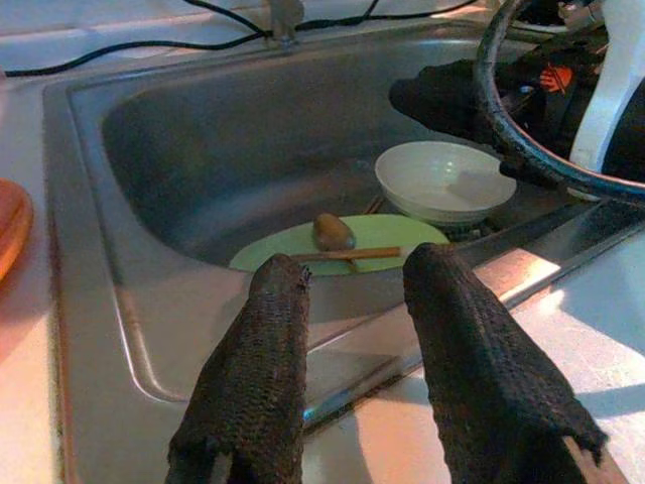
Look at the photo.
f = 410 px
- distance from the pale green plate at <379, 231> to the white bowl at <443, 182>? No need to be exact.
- 0.11 meters
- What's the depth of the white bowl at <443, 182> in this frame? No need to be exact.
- 0.49 meters
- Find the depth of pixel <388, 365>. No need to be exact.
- 0.12 meters
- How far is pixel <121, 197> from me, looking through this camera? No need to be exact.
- 0.21 meters
